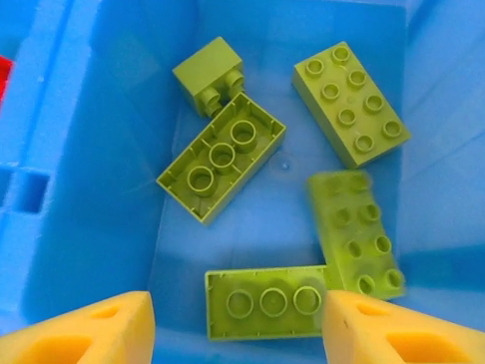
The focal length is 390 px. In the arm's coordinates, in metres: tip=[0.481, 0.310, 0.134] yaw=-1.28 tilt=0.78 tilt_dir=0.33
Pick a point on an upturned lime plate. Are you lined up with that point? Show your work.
Upturned lime plate: pixel (267, 302)
Where the gripper would land if lowered vertically: (244, 303)
Offset right in the picture: about 0.012 m
Offset up in the picture: about 0.001 m
Picture right, in the arm's axes = (cos(yaw), sin(yaw)) = (cos(-1.28), sin(-1.28)) = (0.287, -0.958)
Picture up, in the arm's axes = (-sin(yaw), cos(yaw)) = (0.958, 0.287)
Move = offset right * picture right + offset up * picture up = 0.012 * (0.287, -0.958) + 0.001 * (0.958, 0.287) = (0.004, -0.011) m
Target = tip + move = (0.481, 0.310) + (0.004, -0.011) = (0.485, 0.299) m
Length of the move = sqrt(0.004^2 + (-0.011)^2) = 0.012 m
Lined up (within 0.02 m)? 0.012 < 0.02, so yes
